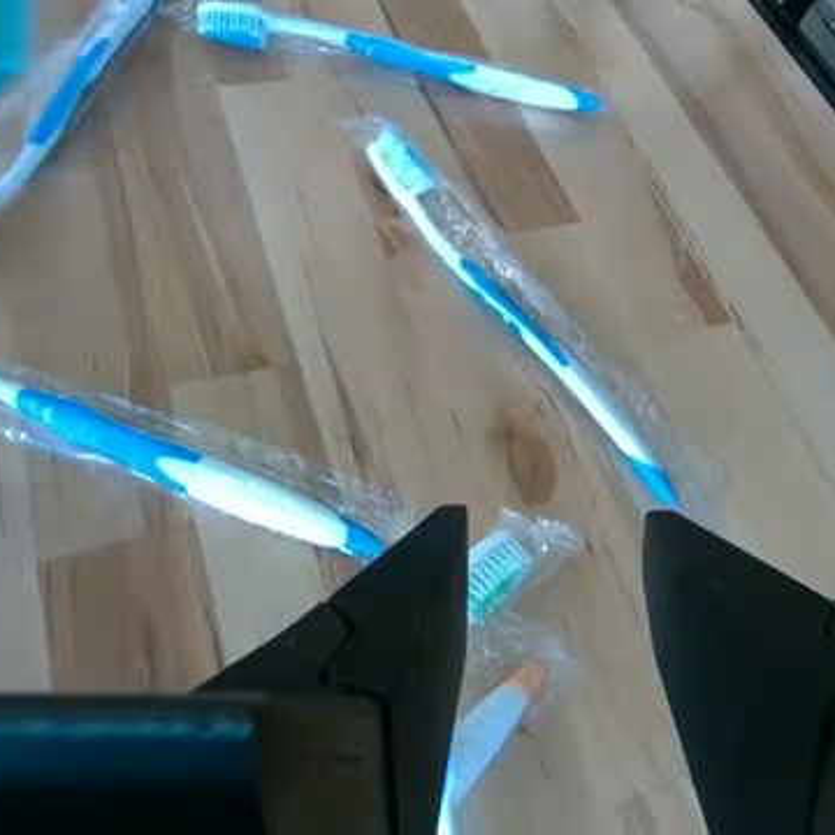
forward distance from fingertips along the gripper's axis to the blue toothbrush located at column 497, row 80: 28.3 cm
